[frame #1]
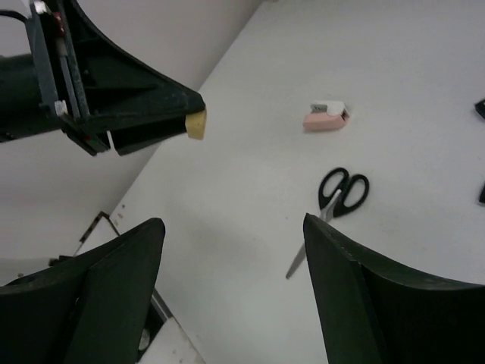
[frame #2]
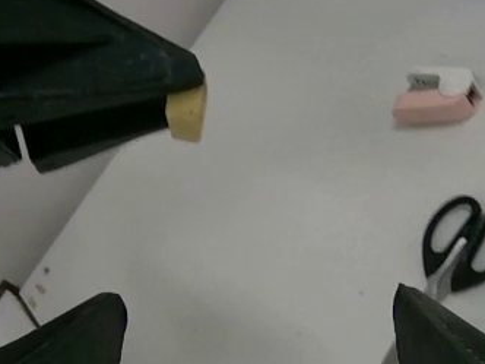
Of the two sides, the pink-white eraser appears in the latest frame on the right.
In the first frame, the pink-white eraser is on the right.
